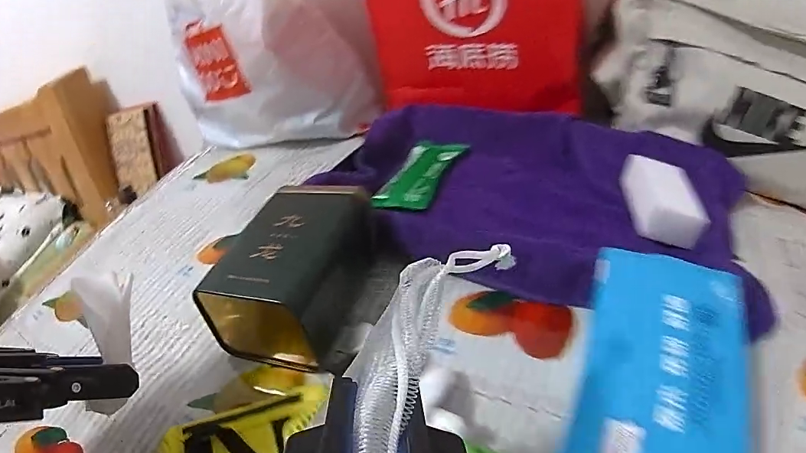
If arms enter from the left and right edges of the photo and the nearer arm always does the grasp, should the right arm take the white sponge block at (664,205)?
Yes
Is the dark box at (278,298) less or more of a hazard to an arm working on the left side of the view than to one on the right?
More
